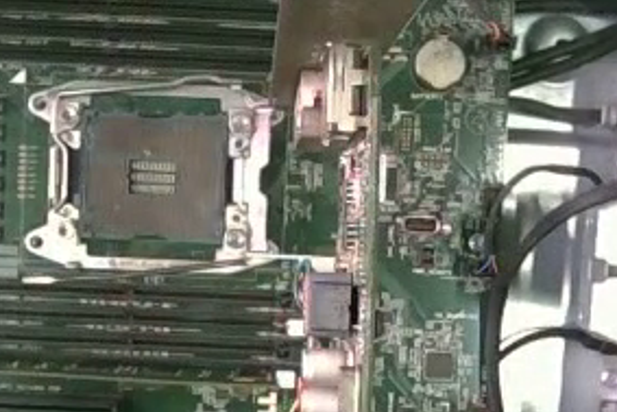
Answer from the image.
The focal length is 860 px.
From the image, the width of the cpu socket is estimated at 3.3in.
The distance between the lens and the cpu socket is 13.7in.
